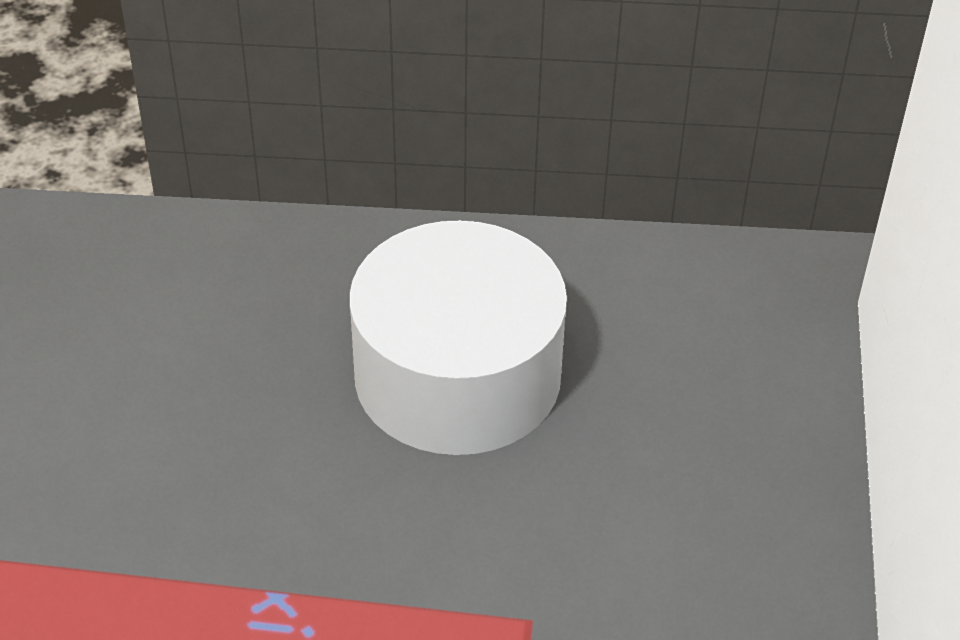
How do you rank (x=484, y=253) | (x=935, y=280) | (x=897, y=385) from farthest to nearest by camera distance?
(x=484, y=253) → (x=897, y=385) → (x=935, y=280)

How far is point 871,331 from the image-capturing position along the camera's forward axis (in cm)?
31.9

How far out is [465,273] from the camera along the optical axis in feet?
1.026

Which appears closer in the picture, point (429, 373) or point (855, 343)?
point (429, 373)

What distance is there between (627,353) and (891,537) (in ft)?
0.219

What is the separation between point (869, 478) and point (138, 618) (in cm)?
16.0

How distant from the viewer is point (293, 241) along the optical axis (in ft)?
1.140

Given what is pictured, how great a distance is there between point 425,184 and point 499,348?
53.1 centimetres

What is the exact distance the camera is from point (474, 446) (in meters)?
0.310

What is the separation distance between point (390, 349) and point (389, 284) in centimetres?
1.6

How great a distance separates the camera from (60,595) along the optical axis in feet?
0.621

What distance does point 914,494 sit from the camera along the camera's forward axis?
0.266 m

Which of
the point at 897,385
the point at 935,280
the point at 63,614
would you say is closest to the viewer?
the point at 63,614

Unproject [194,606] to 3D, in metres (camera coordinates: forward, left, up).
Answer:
(0.189, 0.031, -0.031)

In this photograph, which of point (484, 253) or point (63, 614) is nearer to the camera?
point (63, 614)

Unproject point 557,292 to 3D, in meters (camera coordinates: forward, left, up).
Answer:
(0.310, -0.014, 0.005)

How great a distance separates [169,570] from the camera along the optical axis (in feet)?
0.963

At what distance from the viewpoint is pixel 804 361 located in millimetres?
327

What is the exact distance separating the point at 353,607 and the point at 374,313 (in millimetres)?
121

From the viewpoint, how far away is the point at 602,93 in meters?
0.778

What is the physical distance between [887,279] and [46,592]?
0.561ft

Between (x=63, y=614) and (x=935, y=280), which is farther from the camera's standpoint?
(x=935, y=280)

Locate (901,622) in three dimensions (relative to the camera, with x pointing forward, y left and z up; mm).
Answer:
(268, -65, -47)
